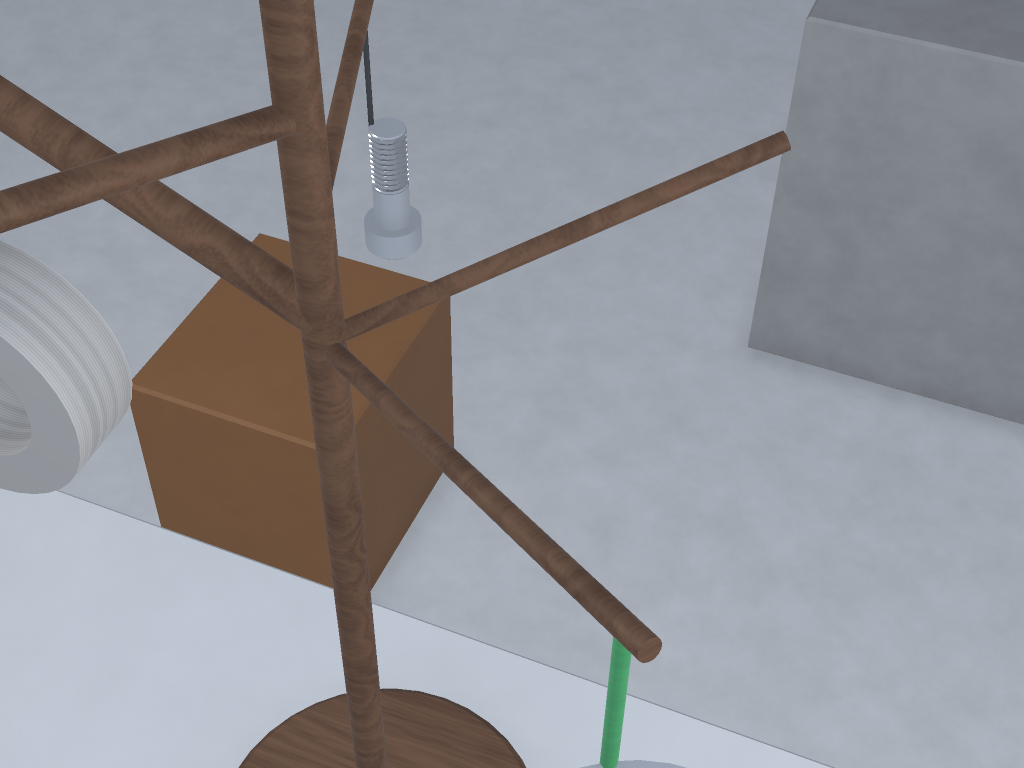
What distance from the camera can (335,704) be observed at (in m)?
0.595

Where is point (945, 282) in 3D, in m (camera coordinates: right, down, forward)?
(0.562, -0.132, 1.839)

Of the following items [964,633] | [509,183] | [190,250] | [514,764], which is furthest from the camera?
[509,183]

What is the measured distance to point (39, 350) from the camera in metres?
0.267

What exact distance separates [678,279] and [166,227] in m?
1.833

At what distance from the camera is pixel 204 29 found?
265.0 centimetres

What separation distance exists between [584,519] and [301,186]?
151.0 centimetres

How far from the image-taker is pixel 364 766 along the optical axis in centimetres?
51.5

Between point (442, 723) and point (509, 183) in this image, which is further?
point (509, 183)

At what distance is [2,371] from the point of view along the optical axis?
27.0cm

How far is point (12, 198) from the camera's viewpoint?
0.268m

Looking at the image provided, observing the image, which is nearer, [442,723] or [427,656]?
[442,723]

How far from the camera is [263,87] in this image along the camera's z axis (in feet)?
8.248

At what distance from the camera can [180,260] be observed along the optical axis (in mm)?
2174

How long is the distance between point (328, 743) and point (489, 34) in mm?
2217

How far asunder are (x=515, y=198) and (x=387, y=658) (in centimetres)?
172.0

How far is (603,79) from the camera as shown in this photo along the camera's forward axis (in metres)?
2.545

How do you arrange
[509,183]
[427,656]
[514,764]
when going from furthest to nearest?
[509,183] > [427,656] > [514,764]

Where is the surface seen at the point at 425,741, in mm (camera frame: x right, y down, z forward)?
(-36, 147, 583)

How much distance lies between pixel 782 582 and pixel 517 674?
1181 millimetres

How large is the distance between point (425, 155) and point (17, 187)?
6.998ft

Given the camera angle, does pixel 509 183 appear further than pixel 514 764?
Yes

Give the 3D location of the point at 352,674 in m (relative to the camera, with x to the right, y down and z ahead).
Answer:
(-0.053, 0.097, 0.473)
